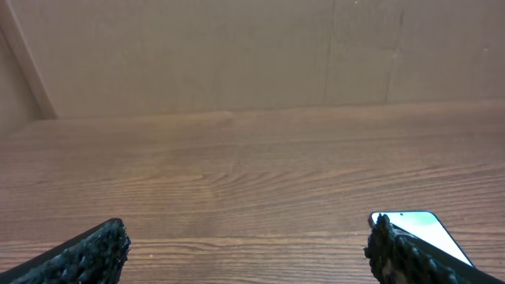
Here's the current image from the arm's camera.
After going 40 centimeters forward, am I still short of the phone? (Y/N)
Answer:
N
Compute the lateral displacement of the phone from the center of the fingertips. Report lengths in cm.
Answer:
Just about 19.1 centimeters to the right.
